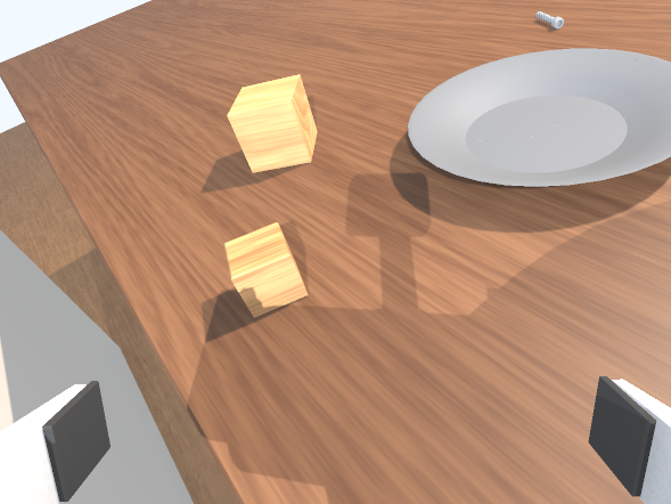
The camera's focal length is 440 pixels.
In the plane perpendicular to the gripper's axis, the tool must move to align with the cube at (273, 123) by 0.054 meters left and 0.071 meters up.
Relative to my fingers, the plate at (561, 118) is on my right.
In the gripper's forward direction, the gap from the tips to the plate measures 0.234 meters.
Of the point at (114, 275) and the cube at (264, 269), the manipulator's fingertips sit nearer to the cube at (264, 269).
